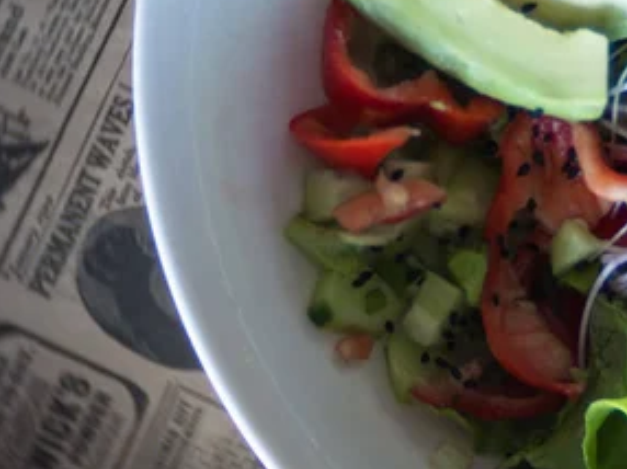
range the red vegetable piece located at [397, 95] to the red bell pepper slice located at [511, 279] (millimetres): 51
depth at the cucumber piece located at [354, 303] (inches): 14.5
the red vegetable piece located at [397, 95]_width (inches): 0.7
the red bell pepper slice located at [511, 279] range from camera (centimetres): 37.5
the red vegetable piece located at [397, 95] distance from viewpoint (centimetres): 36.6
